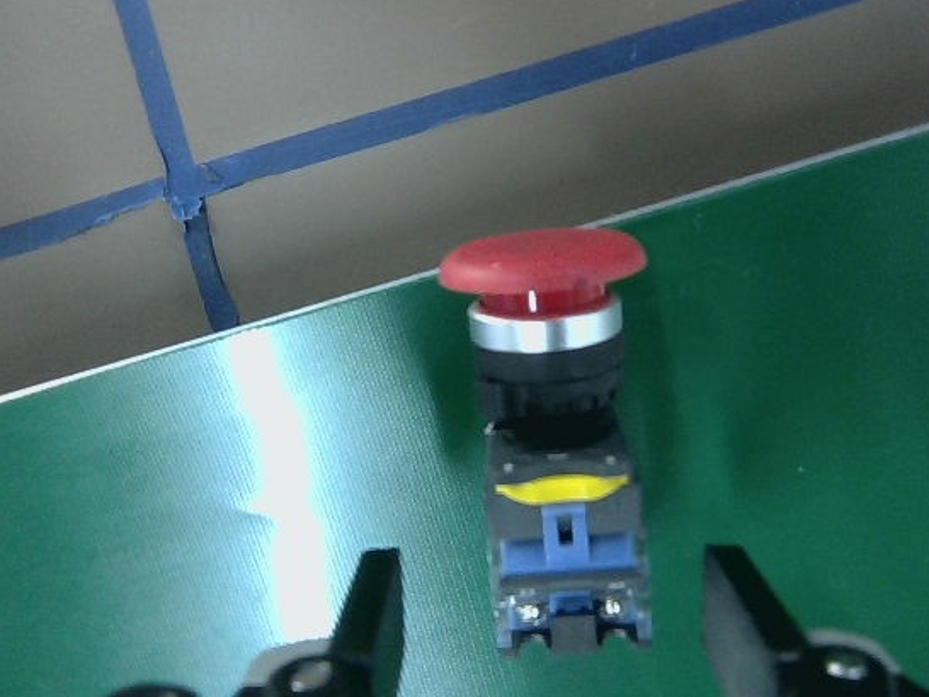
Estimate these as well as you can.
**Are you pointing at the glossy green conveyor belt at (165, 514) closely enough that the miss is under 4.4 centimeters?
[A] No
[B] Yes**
A

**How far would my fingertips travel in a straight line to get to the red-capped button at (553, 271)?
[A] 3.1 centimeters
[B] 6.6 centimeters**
B

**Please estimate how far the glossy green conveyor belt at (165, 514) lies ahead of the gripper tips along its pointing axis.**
2.5 centimeters

